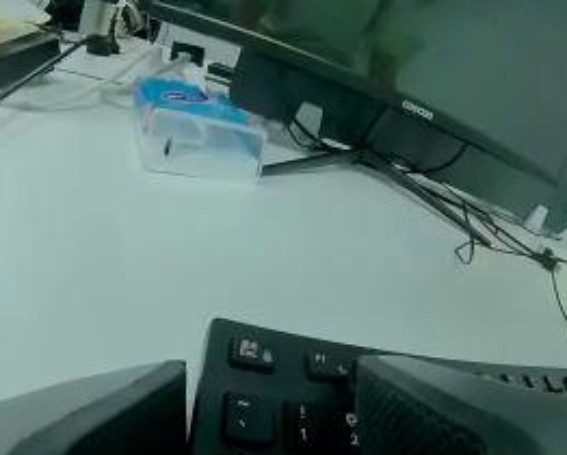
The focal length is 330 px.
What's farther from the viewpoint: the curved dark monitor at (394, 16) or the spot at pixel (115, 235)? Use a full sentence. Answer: Between the curved dark monitor at (394, 16) and the spot at pixel (115, 235), the greater distance from the camera belongs to the curved dark monitor at (394, 16).
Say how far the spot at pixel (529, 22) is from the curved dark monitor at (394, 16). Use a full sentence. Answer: The estimated distance from the curved dark monitor at (394, 16) to the spot at pixel (529, 22) is 199 mm.
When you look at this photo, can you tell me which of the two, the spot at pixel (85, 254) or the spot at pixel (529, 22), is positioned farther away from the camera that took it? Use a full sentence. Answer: Between the spot at pixel (85, 254) and the spot at pixel (529, 22), the one lying at greater depth is the spot at pixel (529, 22).
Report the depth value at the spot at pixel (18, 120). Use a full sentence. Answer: The camera sees the spot at pixel (18, 120) at a depth of 216 mm.
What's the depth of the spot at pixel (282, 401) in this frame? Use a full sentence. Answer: The spot at pixel (282, 401) lies at roughly 101 mm from the camera.
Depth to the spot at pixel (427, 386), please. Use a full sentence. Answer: The camera depth at the spot at pixel (427, 386) is 70 mm.
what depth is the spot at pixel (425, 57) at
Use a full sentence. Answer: The estimated depth of the spot at pixel (425, 57) from the camera is 314 mm.
